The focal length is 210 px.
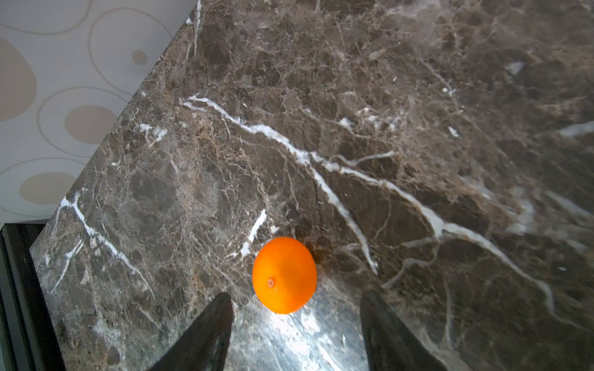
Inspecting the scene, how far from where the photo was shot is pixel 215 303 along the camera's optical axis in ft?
0.27

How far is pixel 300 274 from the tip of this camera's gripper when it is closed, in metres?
0.03

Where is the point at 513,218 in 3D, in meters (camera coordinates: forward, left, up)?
(0.117, -0.123, -0.018)

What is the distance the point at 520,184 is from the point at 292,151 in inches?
5.64

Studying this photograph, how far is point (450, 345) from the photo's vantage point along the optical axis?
117 mm

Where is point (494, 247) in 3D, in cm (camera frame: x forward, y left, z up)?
(11.8, -11.2, -3.4)

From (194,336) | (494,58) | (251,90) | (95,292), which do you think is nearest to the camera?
(194,336)

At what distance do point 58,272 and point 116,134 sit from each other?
165 mm

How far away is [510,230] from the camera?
11.7 cm

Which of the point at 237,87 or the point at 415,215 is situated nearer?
the point at 415,215

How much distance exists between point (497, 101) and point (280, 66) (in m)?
0.16

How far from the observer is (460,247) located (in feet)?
0.40

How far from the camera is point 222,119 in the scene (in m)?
0.20

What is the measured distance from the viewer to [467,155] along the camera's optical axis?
0.425 ft

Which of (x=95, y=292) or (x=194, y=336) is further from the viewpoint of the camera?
(x=95, y=292)

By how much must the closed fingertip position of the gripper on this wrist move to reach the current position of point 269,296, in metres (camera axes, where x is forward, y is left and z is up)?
(0.031, 0.015, -0.013)

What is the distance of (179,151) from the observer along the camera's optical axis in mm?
210

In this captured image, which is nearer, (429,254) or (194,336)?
(194,336)

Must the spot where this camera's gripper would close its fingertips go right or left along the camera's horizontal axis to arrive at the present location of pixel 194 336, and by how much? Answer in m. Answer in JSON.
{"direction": "left", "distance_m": 0.032}

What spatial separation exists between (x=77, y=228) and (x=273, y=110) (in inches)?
10.57

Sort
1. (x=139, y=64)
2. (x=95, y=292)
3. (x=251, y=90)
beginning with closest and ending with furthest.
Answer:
(x=251, y=90), (x=95, y=292), (x=139, y=64)

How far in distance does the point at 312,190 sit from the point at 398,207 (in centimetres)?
6.0

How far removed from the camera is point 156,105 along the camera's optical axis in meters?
0.23

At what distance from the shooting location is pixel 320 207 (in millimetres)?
154

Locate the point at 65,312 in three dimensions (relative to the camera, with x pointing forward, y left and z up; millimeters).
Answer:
(228, 254, -131)

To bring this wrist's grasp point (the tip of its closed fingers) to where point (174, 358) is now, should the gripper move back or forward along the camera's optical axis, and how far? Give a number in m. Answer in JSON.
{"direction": "back", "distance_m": 0.034}

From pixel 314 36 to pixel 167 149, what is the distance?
0.577ft
